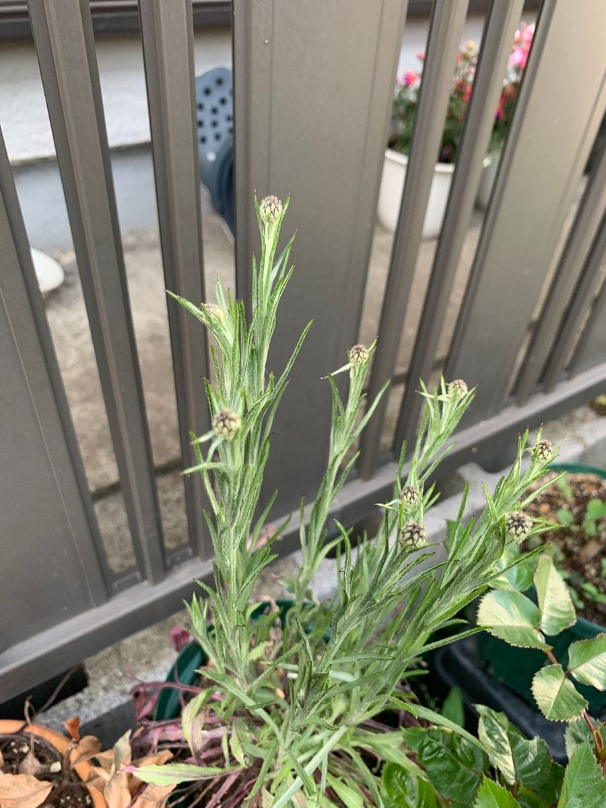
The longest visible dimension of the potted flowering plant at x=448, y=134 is 0.4 m.
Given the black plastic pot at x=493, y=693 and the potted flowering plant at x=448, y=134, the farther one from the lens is the potted flowering plant.
